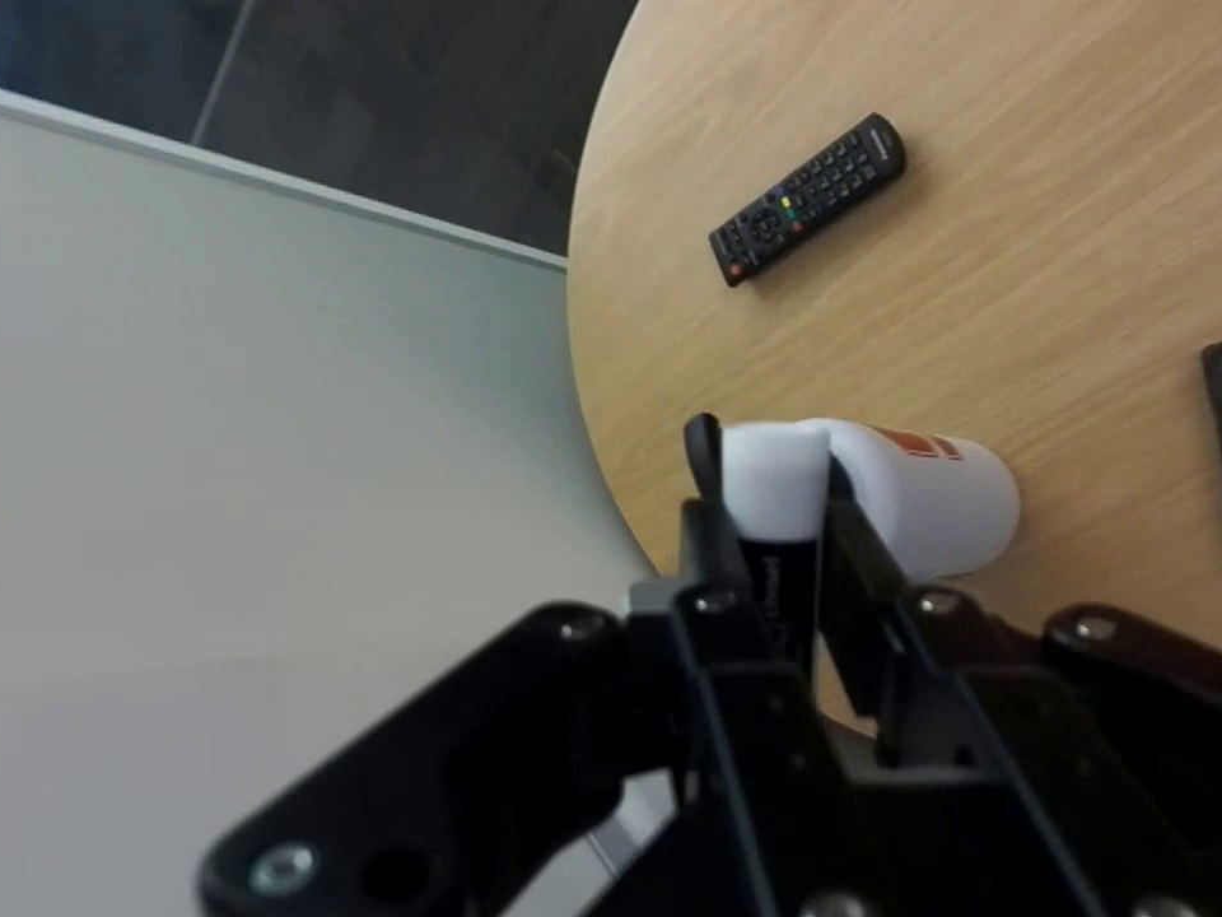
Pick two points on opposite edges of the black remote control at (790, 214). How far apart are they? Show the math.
Physical span ≈ 15.6 cm
Edge pixels: (720, 267), (898, 135)
Span in the image = √((898 - 720)² + (267 - 135)²) = 222 px
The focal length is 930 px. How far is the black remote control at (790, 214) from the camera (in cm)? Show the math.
Depth = focal length × physical span / span in the image = 930 × 15.6 / 222 = 65.4 cm
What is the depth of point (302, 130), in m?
2.556
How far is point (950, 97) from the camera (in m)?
0.644
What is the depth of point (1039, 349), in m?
0.604
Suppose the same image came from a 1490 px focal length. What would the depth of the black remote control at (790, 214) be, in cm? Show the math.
Depth = focal length × physical span / span in the image = 1490 × 15.6 / 222 = 104.7 cm
